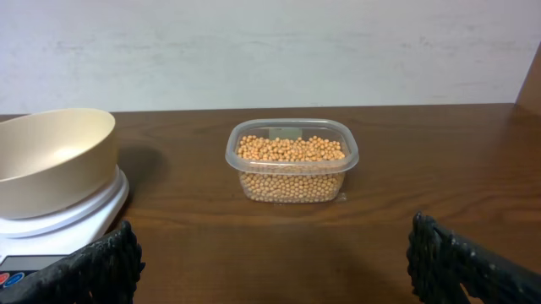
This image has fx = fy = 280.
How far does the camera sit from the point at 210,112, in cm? The distance from the camera to the point at 210,112 is 60.5 cm.
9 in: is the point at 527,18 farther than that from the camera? yep
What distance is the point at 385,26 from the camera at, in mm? Looking through the camera, the point at 385,26 is about 537 mm away.
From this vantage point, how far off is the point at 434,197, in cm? In camera coordinates, the point at 434,197 has a depth of 35.6 cm.
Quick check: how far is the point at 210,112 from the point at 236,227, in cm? The 3D distance between the point at 210,112 and the point at 236,227 comes to 34.4 cm.
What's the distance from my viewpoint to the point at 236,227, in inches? From where the picture was taken, the point at 236,227 is about 12.7 in away.
